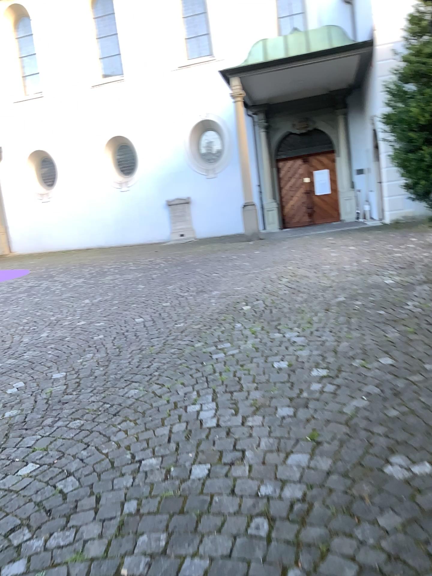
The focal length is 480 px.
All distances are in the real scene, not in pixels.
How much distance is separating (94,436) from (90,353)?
5.85ft

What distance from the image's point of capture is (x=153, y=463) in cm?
229

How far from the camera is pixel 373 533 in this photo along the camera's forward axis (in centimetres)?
165

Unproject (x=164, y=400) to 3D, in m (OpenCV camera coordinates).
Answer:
(-0.32, 0.75, 3.02)

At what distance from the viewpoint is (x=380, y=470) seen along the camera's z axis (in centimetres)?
199

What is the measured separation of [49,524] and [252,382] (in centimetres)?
148

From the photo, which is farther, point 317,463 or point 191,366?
point 191,366

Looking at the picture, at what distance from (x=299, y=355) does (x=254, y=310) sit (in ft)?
5.10

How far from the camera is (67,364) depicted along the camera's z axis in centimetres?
415

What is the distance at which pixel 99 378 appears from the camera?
12.0ft

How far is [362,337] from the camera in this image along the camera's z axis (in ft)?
11.8

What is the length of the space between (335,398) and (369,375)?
1.17ft

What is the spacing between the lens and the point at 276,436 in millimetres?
2357

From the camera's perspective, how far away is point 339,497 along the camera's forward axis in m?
1.86

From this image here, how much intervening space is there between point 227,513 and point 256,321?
8.92ft

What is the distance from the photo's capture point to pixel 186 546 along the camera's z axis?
172cm

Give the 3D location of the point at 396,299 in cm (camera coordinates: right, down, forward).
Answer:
(169, 16, 447)

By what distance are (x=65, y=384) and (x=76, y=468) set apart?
4.42 ft

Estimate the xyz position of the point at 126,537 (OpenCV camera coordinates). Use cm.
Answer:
(-34, 97, 181)
